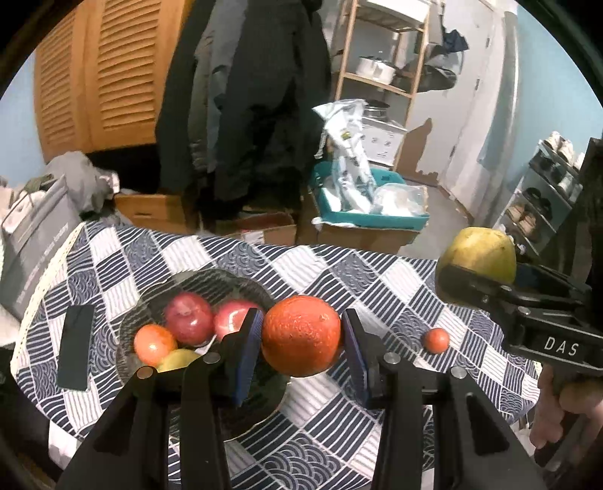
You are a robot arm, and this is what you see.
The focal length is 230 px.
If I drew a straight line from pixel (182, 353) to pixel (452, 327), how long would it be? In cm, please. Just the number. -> 47.0
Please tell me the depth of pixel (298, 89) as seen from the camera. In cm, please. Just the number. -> 49.6
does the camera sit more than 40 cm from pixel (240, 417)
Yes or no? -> No
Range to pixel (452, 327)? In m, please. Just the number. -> 0.377
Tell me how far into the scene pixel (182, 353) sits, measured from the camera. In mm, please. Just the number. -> 224
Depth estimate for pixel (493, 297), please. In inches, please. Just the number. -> 3.6
